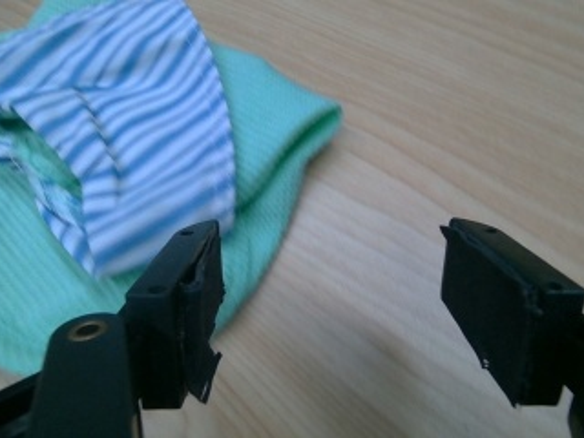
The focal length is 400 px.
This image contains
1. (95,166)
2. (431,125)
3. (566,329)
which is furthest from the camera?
(431,125)

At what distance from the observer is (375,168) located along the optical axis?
0.524 feet

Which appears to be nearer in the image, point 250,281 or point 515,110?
point 250,281

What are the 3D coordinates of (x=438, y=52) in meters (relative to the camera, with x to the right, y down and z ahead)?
(0.073, -0.083, 0.194)

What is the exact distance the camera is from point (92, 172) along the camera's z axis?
0.110 meters

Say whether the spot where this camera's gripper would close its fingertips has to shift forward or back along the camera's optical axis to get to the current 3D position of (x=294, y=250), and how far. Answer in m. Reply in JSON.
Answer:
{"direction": "forward", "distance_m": 0.031}

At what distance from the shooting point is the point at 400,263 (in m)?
0.139

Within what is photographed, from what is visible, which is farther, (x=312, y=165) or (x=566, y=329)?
(x=312, y=165)

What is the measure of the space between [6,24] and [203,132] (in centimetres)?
16.8

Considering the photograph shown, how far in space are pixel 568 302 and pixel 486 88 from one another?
0.143 m

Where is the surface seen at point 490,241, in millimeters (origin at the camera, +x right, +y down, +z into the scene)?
(42, 5, 84)

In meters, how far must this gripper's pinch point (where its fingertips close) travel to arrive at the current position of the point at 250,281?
0.037

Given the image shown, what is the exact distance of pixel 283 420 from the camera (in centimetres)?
11.6

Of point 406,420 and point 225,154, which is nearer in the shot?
point 406,420

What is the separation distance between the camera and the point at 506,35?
7.81 inches

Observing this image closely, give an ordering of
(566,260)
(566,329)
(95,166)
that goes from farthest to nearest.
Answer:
(566,260) > (95,166) > (566,329)

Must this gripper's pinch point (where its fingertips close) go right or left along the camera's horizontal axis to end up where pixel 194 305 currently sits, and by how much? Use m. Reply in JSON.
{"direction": "left", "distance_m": 0.028}

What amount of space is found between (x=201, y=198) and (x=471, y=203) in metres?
0.099

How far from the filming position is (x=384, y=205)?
151 mm

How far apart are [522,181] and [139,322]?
14.8 centimetres

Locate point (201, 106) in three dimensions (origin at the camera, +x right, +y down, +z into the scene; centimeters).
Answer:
(-3.4, -4.2, 14.8)

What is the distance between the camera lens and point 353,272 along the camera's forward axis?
138 mm

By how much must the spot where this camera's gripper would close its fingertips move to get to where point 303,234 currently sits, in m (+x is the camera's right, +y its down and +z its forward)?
(-0.006, -0.001, 0.034)

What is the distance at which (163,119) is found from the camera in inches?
5.75

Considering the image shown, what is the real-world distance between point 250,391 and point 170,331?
0.066 metres

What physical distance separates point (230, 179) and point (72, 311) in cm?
6.9

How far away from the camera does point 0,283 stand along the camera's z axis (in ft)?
0.463
